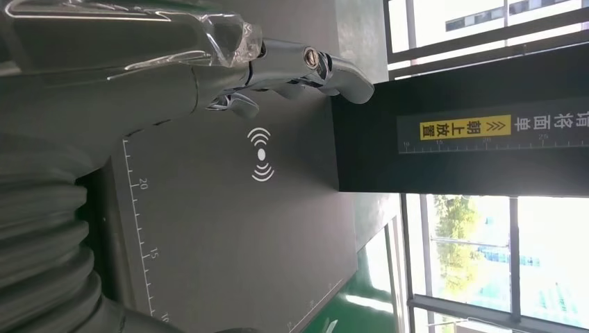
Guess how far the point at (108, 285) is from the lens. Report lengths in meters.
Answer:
~0.178 m
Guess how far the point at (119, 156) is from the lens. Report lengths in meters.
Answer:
~0.183 m
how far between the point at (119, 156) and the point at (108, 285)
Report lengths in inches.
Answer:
~3.1 in
